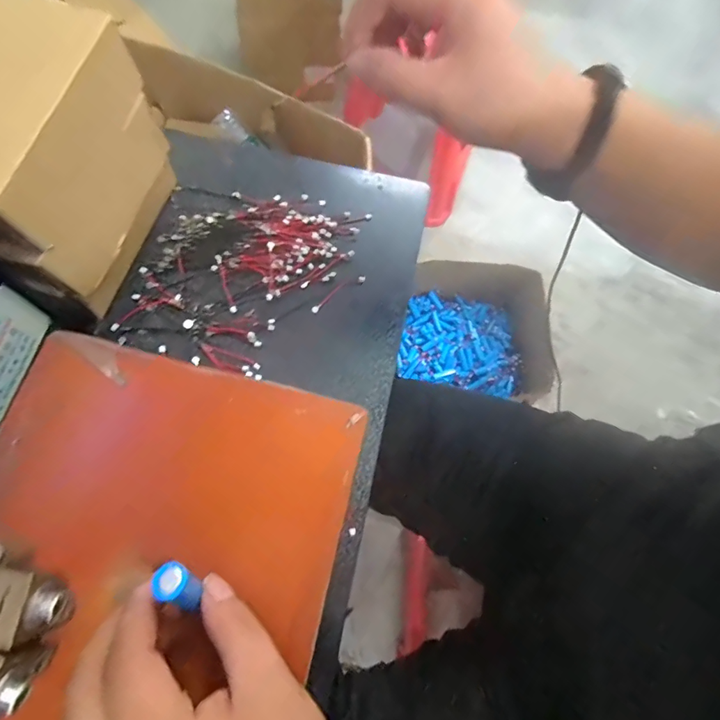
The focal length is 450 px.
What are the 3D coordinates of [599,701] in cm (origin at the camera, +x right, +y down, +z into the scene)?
(22.2, 31.6, 41.4)

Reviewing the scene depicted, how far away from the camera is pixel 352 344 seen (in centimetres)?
40.5

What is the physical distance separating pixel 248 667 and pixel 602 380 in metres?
1.168

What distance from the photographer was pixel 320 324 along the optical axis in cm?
40.8

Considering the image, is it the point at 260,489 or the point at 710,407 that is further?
the point at 710,407

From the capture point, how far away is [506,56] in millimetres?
229

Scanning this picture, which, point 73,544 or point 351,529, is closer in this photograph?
point 73,544

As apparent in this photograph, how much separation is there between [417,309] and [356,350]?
0.655m

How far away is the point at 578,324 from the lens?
1160 mm

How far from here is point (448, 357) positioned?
3.103 feet

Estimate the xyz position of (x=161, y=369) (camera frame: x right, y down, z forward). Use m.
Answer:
(-0.121, 0.006, 0.272)

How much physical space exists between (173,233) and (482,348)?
731 millimetres

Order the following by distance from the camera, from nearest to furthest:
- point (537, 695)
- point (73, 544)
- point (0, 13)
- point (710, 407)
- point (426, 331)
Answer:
1. point (73, 544)
2. point (0, 13)
3. point (537, 695)
4. point (426, 331)
5. point (710, 407)

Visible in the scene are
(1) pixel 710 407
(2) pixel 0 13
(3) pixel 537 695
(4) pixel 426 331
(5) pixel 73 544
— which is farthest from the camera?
(1) pixel 710 407

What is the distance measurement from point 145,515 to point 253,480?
57mm

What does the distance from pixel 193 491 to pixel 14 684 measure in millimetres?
114

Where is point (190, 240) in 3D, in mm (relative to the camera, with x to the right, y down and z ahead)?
(-160, -113, 422)

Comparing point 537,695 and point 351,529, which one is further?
point 537,695

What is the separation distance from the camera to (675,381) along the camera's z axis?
110.7 cm

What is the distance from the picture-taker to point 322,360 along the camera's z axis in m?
0.400

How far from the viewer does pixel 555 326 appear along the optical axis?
3.846 ft

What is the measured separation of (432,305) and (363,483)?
2.397 feet

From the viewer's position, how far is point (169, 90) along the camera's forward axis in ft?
3.196
